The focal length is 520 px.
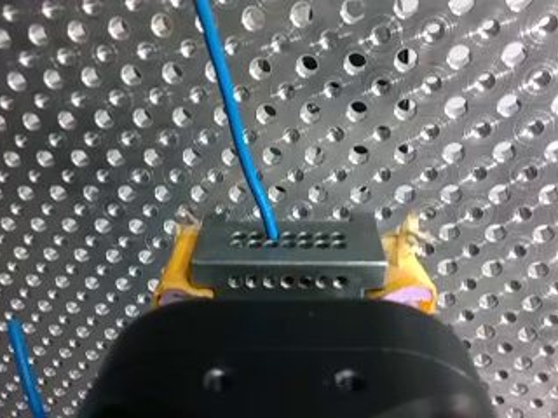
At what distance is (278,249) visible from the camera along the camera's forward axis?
0.392 feet

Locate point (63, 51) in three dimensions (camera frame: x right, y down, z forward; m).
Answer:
(-0.097, -0.071, 0.240)

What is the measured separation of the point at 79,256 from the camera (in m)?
0.305

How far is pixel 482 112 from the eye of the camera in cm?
21.2

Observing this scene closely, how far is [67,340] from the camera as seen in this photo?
34.6 centimetres

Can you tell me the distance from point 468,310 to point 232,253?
18.6cm

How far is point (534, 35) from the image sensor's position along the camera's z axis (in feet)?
0.636

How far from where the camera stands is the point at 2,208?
0.297 metres

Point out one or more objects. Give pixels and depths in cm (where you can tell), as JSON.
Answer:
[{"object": "blue cable", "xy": [236, 129]}, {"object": "grey connector", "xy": [283, 256], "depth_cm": 11.7}]

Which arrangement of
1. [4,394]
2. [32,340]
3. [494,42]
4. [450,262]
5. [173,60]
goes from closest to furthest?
1. [494,42]
2. [173,60]
3. [450,262]
4. [32,340]
5. [4,394]

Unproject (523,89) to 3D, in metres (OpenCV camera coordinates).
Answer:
(0.096, -0.047, 0.204)

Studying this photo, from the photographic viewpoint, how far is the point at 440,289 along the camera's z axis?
260mm

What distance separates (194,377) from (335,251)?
5.4cm

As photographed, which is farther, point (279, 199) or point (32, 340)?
point (32, 340)

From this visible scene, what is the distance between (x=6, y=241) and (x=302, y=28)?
0.217 metres

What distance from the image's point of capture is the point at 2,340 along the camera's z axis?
360 millimetres

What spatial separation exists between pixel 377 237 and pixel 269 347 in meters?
0.054

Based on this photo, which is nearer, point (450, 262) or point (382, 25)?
point (382, 25)
